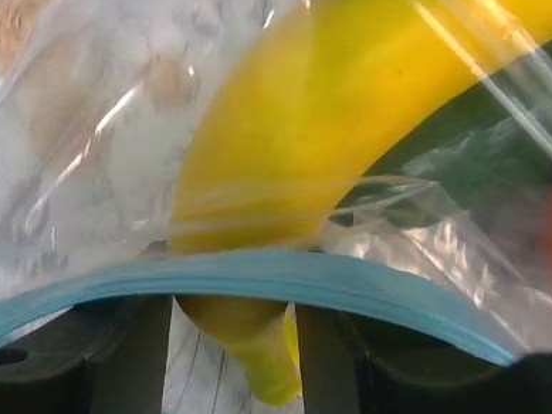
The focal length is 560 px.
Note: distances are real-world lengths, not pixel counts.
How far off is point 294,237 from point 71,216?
0.086 m

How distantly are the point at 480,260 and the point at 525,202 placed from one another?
0.021m

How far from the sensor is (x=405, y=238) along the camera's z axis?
16.7cm

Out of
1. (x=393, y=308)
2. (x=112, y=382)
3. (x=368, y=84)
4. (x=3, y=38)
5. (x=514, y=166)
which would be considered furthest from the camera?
(x=3, y=38)

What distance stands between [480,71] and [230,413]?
126 mm

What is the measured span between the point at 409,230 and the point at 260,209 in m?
0.054

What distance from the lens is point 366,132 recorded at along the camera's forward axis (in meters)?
0.133

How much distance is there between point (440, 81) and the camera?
0.135 meters

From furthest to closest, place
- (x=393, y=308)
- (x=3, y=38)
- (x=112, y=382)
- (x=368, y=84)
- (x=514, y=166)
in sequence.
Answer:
(x=3, y=38) → (x=514, y=166) → (x=368, y=84) → (x=393, y=308) → (x=112, y=382)

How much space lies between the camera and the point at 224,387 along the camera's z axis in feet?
0.593

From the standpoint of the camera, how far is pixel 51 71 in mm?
187

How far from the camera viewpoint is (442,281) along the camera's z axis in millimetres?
169

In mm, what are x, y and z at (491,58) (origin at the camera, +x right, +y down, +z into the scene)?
(53, -37, 139)

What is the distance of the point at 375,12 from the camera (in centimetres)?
13.0

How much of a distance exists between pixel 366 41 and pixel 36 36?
0.124 metres

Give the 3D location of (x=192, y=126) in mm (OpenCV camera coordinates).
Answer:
(-27, -26, 179)

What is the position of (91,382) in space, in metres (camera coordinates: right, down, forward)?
(-0.021, 0.020, 0.064)

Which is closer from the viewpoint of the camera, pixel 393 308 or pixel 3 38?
pixel 393 308

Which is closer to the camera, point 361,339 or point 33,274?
point 361,339

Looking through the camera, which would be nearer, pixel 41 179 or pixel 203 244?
pixel 203 244

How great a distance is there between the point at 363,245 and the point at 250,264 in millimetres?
60

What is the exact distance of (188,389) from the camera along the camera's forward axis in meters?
0.182

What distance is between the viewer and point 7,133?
189mm
